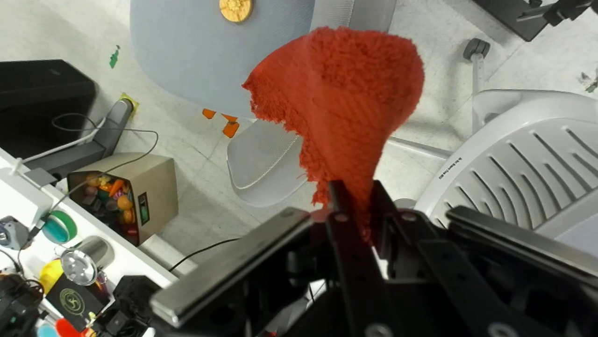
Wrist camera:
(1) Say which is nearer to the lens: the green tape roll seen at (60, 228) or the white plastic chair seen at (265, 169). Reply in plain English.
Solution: Pretty sure it's the white plastic chair.
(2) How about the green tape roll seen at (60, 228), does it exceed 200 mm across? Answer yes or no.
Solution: No
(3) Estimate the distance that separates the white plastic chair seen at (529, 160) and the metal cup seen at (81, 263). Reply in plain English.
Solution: Best guess: 924 mm.
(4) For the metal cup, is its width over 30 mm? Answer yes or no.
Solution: Yes
